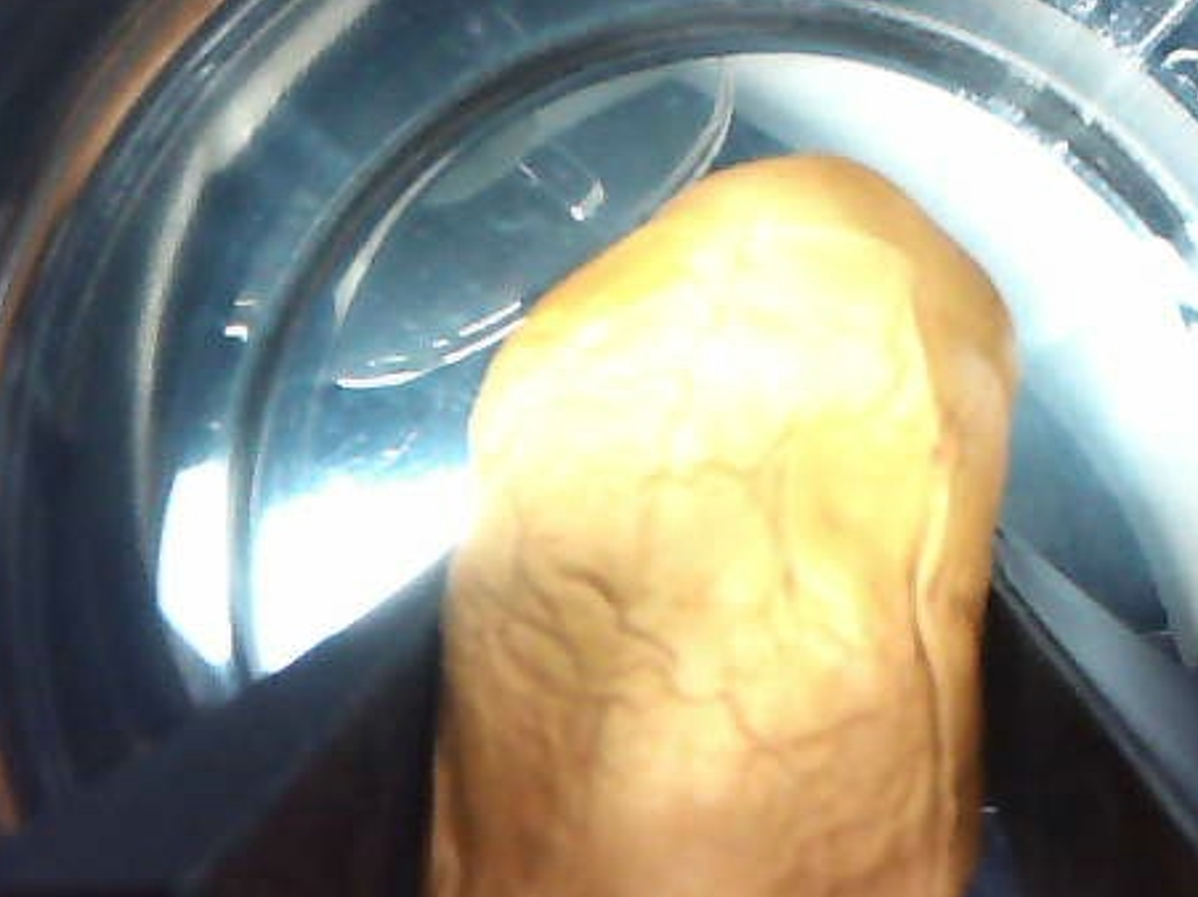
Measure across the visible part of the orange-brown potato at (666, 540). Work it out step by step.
Physical size: about 4.3 cm
Opposite edges: (464, 524), (991, 568)
Size in the image = sqrt((991 - 464)^2 + (568 - 524)^2) = 529 px
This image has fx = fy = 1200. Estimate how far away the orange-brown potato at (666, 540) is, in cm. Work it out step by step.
Distance = focal length * physical size / size in the image = 1200 * 4.3 / 529 = 9.8 cm
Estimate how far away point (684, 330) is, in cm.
9.6
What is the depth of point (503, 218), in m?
0.17
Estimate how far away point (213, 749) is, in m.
0.08
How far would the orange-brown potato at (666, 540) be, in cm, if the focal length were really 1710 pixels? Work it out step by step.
Distance = focal length * physical size / size in the image = 1710 * 4.3 / 529 = 13.9 cm
